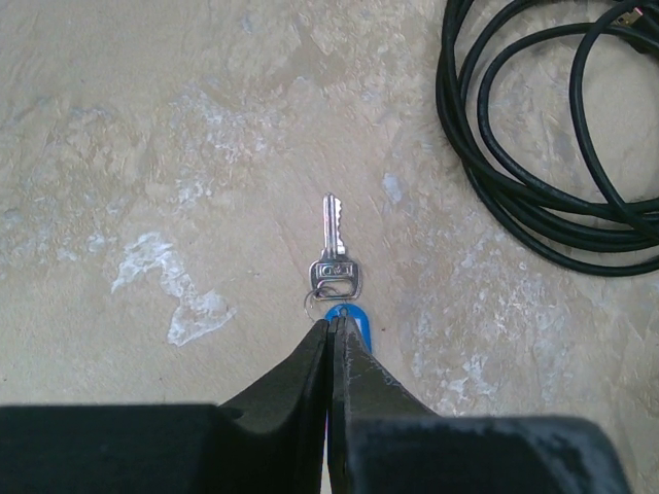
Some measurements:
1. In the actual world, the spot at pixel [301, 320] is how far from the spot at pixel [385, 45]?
0.154 metres
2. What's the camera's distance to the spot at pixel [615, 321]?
0.215 metres
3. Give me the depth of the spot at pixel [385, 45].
0.239 metres
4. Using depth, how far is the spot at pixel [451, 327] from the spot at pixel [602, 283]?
0.085 metres
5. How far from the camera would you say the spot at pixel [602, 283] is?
0.219 metres
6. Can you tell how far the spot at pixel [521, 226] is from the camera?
0.222 metres
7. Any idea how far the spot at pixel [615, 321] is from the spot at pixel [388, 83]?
0.171 metres
